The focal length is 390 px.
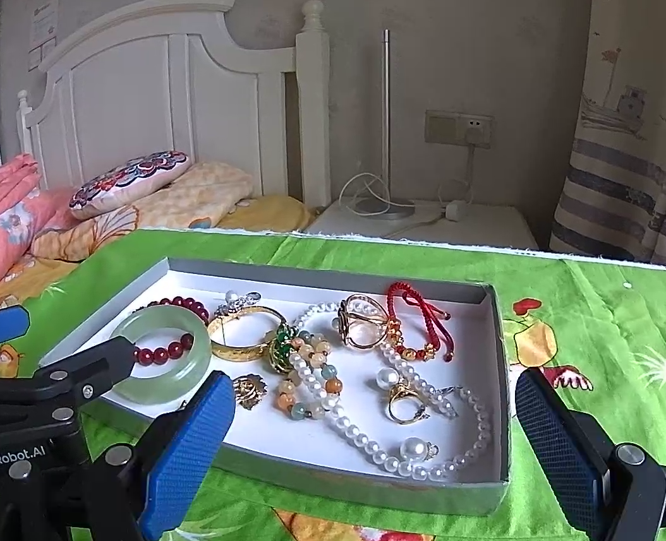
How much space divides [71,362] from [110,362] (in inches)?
0.77

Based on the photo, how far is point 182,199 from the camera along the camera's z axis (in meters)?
0.90

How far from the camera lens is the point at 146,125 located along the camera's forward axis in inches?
44.87

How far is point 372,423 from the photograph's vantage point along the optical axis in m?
0.20

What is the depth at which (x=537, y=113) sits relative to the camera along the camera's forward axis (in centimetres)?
84.8

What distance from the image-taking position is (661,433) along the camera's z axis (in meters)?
0.15

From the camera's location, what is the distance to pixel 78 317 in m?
0.31

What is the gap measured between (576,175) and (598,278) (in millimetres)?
430

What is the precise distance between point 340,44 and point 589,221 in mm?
763

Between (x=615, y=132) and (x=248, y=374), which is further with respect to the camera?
(x=615, y=132)

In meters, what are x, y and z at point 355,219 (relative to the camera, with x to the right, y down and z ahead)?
(0.052, -0.121, 0.914)

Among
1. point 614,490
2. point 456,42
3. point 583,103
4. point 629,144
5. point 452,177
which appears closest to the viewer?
point 614,490

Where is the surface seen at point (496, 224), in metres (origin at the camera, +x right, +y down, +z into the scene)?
(0.385, -0.110, 0.854)

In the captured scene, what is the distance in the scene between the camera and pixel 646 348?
22.5 cm

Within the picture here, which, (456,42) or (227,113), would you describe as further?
(227,113)

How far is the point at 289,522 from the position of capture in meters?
0.15

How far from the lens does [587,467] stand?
0.194 feet

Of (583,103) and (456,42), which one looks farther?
(456,42)

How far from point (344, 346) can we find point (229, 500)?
13.3 cm

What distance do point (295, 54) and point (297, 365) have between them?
92.6 centimetres

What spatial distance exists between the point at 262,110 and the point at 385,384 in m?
0.98

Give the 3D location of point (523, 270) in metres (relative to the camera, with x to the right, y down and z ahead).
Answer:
(0.187, 0.000, 0.350)

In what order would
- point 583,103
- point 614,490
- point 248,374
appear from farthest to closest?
point 583,103, point 248,374, point 614,490
